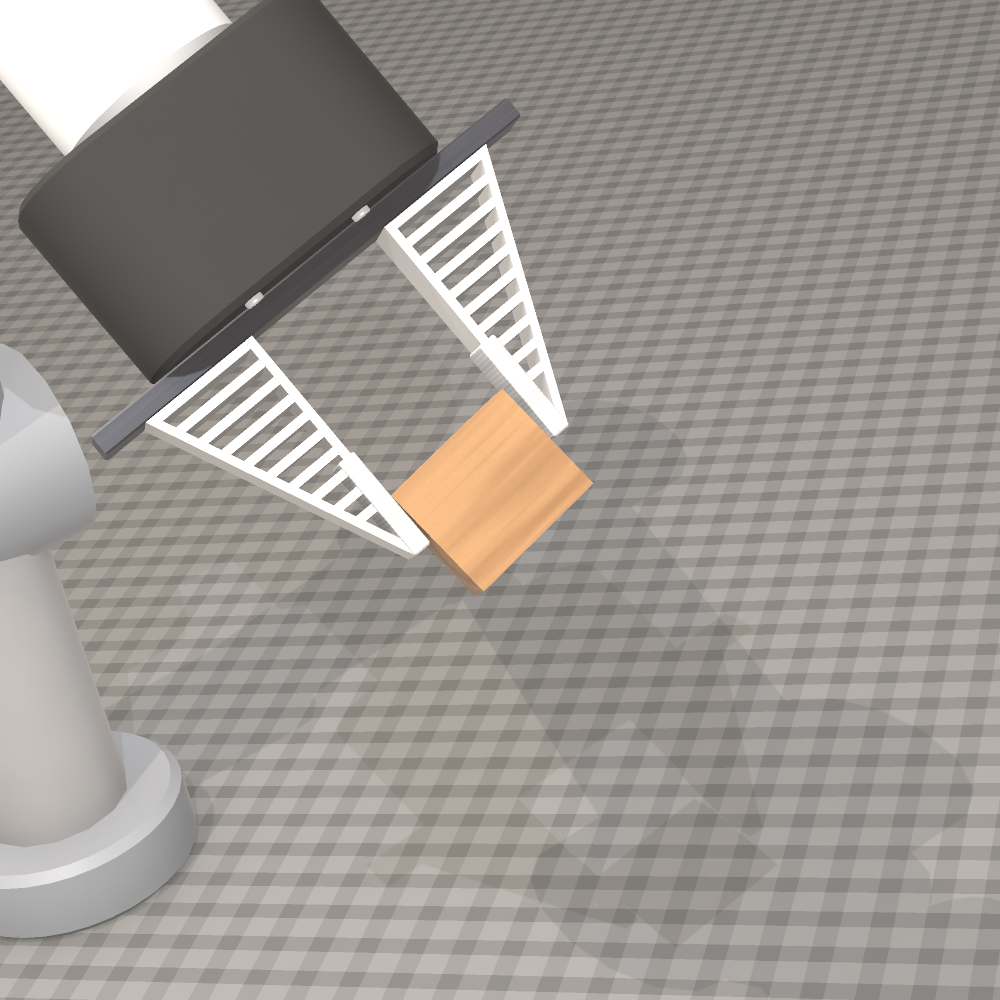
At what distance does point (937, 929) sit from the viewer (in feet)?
3.141

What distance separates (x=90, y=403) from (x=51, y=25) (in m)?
0.992

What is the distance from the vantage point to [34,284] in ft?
5.814

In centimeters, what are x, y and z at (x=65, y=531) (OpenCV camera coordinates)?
(-18.2, 1.3, 102.9)

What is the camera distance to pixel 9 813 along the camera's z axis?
1066mm

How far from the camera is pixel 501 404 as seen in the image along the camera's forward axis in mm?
613

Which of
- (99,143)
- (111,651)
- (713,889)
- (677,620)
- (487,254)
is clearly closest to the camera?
(99,143)

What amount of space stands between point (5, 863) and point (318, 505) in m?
0.517

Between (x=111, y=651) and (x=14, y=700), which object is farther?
(x=111, y=651)

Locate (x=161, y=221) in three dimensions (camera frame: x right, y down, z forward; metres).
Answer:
(-0.081, -0.066, 0.585)

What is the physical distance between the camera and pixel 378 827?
43.06 inches

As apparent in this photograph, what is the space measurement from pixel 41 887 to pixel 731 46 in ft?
3.530

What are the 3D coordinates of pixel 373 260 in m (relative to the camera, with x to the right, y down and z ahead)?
(-0.087, -0.164, 1.680)

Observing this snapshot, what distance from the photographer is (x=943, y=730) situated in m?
1.071

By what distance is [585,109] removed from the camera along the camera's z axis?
1.859 meters

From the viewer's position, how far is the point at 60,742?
1055mm

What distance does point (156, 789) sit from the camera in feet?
3.585

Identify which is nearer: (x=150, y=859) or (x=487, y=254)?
(x=150, y=859)

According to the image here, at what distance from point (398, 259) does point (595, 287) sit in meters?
0.948

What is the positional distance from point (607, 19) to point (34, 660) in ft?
3.748

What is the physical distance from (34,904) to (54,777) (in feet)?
0.181

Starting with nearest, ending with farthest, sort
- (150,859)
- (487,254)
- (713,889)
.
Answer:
(713,889) < (150,859) < (487,254)

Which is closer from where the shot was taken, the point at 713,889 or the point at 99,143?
the point at 99,143
